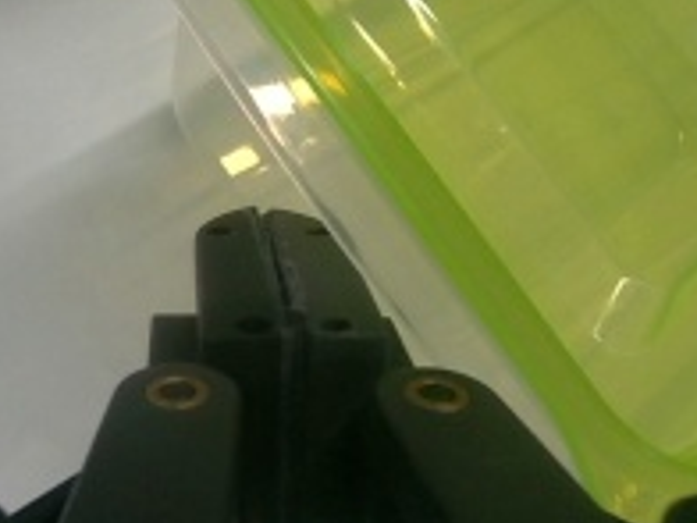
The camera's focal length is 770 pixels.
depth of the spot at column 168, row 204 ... 13.7 cm
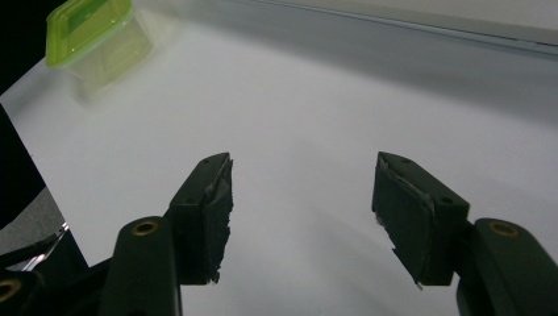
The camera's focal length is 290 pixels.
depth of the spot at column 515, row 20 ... 16.7 cm
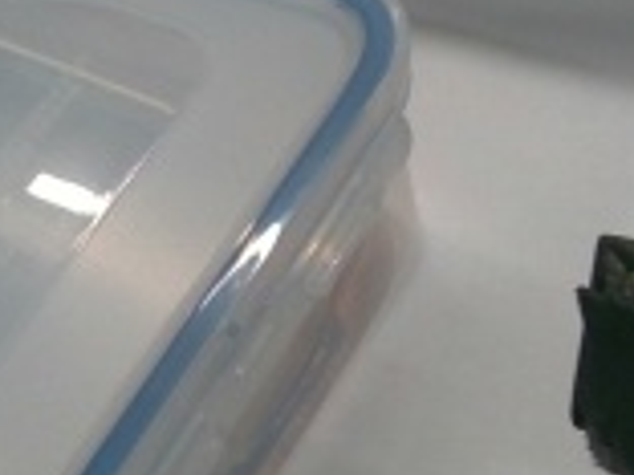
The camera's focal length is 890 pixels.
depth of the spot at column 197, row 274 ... 12.5 cm
